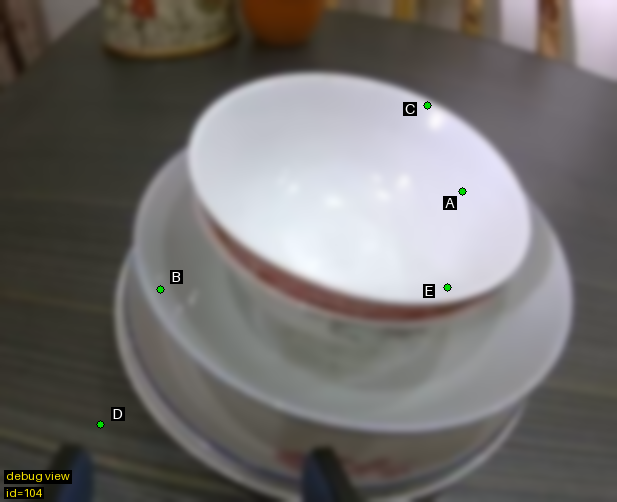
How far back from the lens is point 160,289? around 0.138 m
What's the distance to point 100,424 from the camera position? around 0.184 m
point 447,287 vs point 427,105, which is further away point 427,105
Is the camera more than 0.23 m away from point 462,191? no
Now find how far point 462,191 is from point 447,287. around 0.045 m
